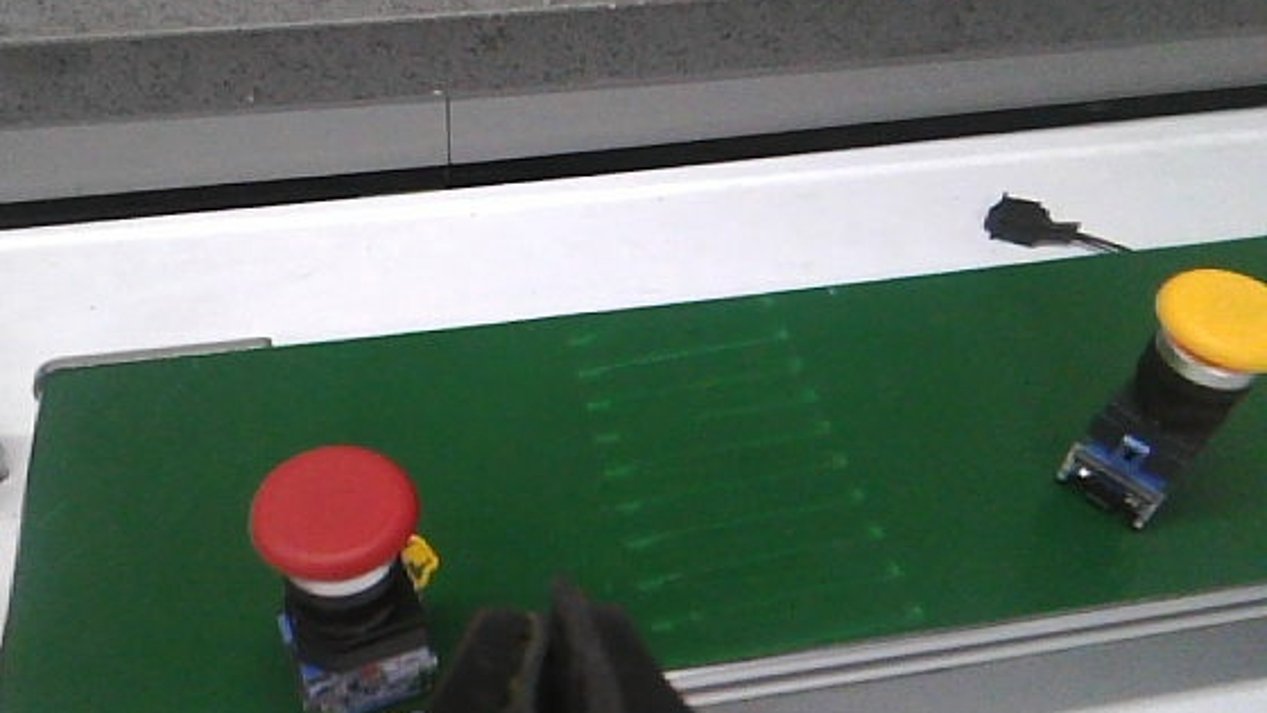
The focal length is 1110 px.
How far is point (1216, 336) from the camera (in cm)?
31.0
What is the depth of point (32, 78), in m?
0.47
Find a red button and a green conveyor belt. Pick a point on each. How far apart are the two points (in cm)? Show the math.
Red button: pixel (333, 510), depth ≈ 26.7 cm
Green conveyor belt: pixel (777, 474), depth ≈ 35.9 cm
Offset across the image ≈ 12.6 cm
Depth offset = 35.9 − 26.7 = 9.2 cm
Total distance = √(offset across the image² + depth offset²) = √(12.6² + 9.2²) = 15.6 cm
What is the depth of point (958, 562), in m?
0.34
